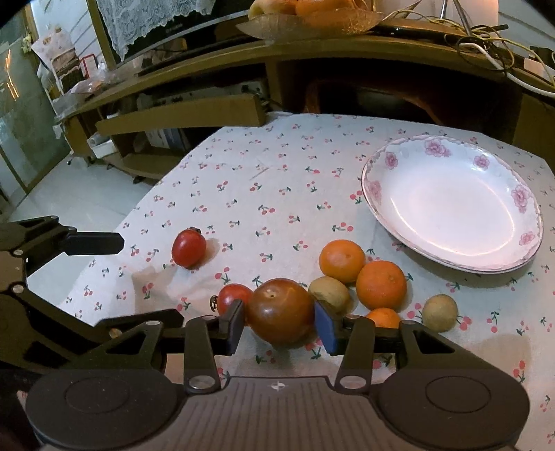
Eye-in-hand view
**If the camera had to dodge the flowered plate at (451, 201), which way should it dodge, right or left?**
left

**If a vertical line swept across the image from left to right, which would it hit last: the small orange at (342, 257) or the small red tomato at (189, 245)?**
the small orange

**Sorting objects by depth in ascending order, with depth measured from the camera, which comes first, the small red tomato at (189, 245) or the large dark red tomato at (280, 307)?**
the large dark red tomato

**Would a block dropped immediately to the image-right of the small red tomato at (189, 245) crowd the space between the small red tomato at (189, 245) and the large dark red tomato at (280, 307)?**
yes

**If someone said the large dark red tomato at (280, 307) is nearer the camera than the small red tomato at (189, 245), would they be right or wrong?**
right

